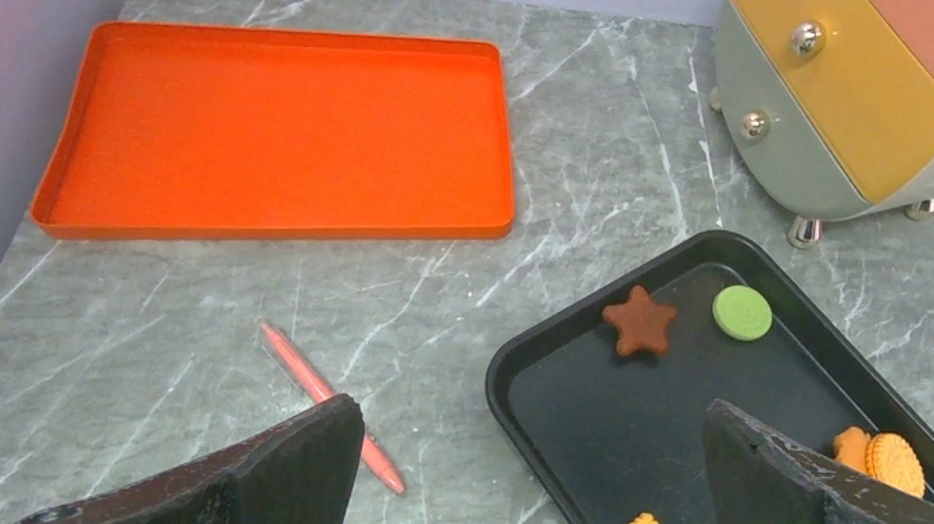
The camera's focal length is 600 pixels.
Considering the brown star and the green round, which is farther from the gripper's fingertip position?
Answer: The green round.
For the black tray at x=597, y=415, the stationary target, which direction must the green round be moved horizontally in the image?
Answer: Left.
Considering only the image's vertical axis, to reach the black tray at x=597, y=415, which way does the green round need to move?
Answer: Down.
